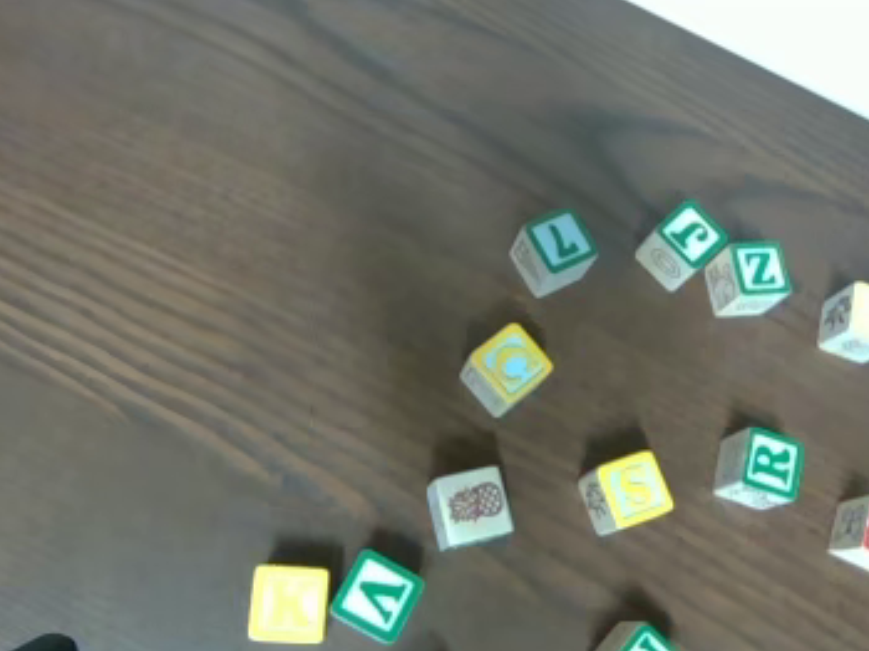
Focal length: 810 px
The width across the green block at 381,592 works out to 3cm.
